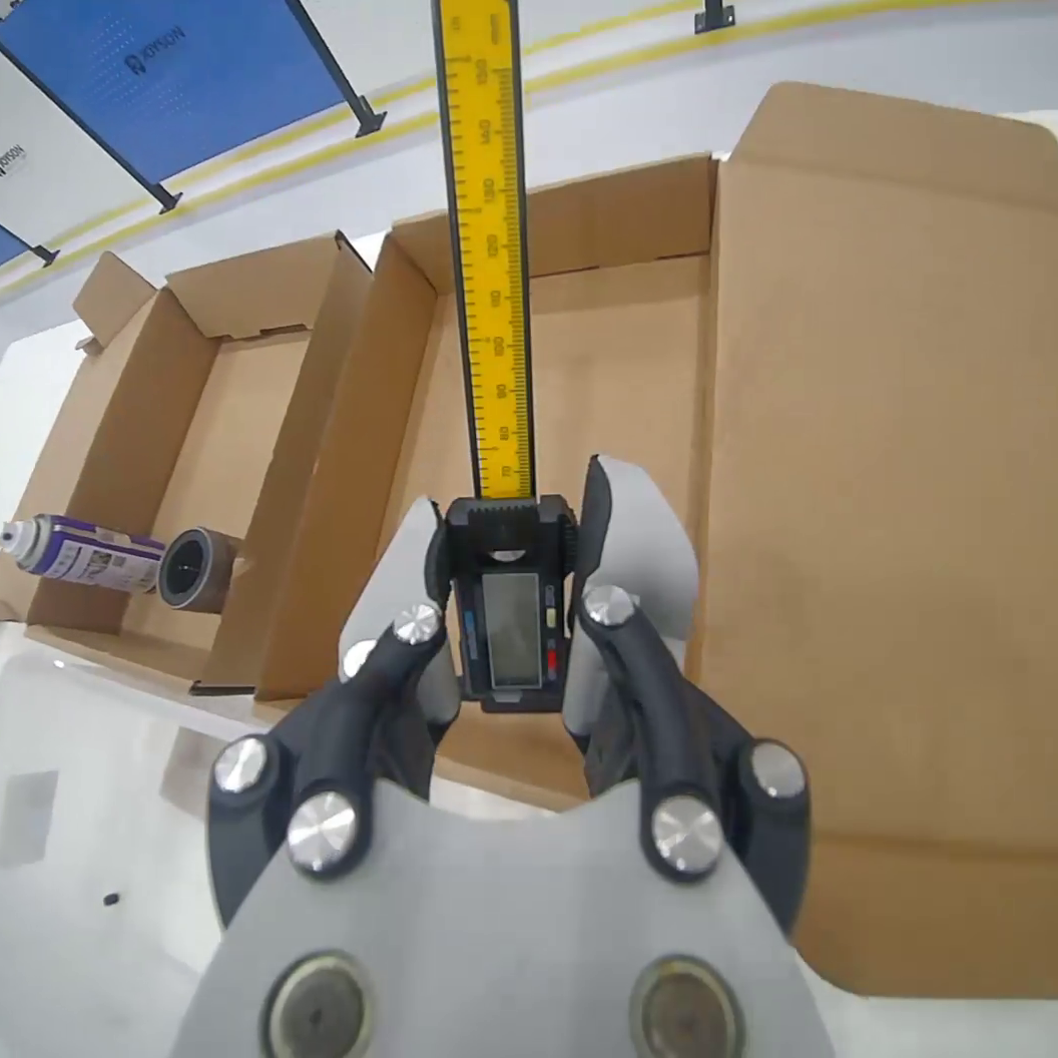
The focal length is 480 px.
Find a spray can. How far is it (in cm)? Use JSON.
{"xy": [50, 545], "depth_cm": 31.2}
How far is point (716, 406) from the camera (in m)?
0.202
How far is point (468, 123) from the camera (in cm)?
8.9
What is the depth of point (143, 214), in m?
2.700
